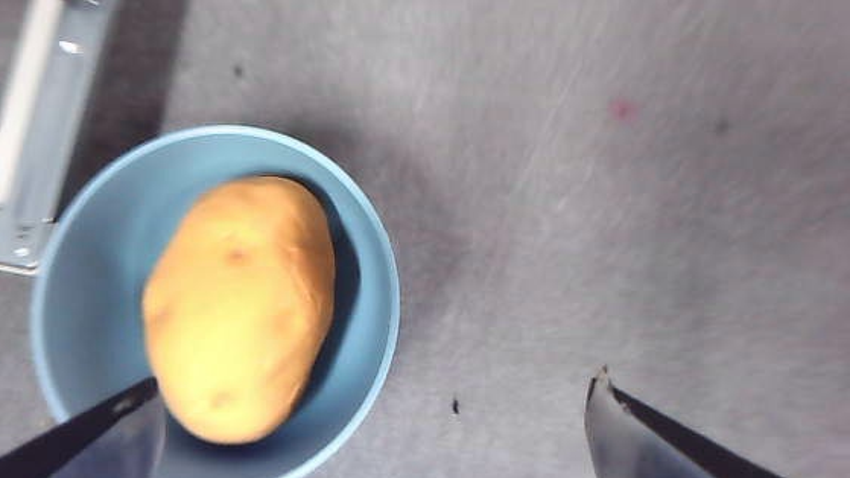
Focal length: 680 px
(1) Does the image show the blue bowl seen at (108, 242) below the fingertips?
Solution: no
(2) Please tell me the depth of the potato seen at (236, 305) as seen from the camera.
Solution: 0.219 m
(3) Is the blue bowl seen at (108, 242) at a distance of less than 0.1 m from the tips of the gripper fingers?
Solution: no
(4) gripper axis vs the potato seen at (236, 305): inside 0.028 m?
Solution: no
